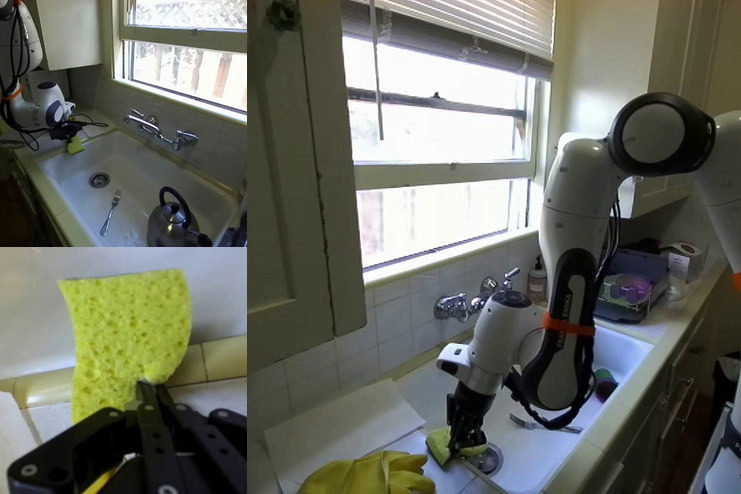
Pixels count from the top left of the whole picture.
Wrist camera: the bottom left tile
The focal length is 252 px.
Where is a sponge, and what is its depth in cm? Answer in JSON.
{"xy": [126, 329], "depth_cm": 14.7}
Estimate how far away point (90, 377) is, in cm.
15.6
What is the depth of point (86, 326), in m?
0.147
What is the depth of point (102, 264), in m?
0.302
